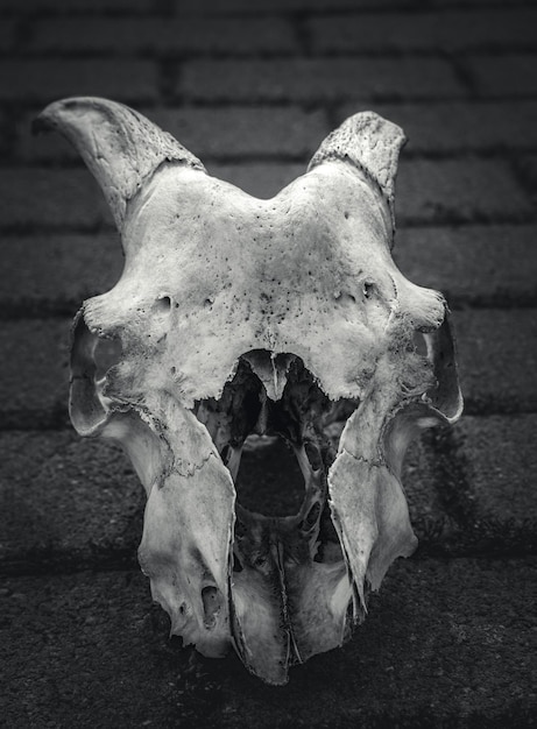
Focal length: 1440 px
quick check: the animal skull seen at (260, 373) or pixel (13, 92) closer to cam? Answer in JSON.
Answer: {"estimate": "animal skull seen at (260, 373)"}
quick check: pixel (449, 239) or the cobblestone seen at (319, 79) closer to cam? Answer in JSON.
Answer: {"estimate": "pixel (449, 239)"}
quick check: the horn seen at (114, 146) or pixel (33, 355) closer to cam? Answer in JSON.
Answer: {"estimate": "horn seen at (114, 146)"}
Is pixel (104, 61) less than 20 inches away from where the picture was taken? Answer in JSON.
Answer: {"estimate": false}
